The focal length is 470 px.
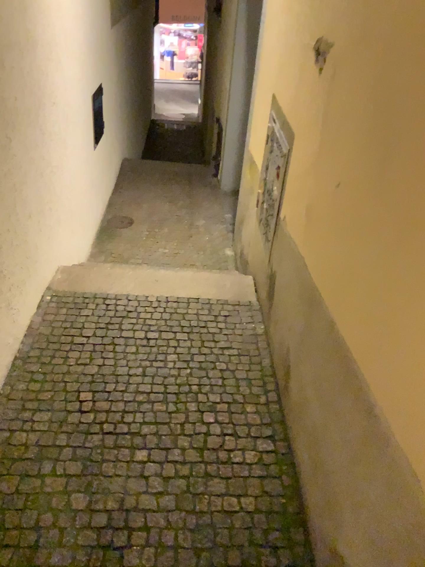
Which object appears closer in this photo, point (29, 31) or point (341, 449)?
point (341, 449)

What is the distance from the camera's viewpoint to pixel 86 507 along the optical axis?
1.77 meters

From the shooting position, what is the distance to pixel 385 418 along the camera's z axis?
115cm

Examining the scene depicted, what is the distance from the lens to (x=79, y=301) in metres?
2.96

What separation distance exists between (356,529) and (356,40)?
1.47 metres

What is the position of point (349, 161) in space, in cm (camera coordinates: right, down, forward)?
(45, -38, 152)

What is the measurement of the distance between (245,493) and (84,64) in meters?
3.51

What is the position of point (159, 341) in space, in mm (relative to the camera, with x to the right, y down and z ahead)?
(-300, 365, 2680)

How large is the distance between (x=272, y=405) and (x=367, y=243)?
1219 mm

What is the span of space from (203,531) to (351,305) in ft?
3.35

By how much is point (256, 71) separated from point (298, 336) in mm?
2518

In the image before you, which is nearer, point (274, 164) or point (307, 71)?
point (307, 71)

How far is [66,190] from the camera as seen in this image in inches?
134

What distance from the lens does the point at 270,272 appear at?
110 inches

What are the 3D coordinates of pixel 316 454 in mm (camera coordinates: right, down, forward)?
(381, 641, 1696)

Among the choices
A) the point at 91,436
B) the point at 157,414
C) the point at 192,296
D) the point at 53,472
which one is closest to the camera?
the point at 53,472

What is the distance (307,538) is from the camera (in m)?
1.73

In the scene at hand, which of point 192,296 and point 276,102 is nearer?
point 276,102

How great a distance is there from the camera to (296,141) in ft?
7.40

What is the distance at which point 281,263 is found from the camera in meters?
2.48

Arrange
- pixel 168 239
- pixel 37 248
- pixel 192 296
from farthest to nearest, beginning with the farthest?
pixel 168 239, pixel 192 296, pixel 37 248

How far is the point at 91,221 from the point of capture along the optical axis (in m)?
4.63

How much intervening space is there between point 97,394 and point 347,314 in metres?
1.35
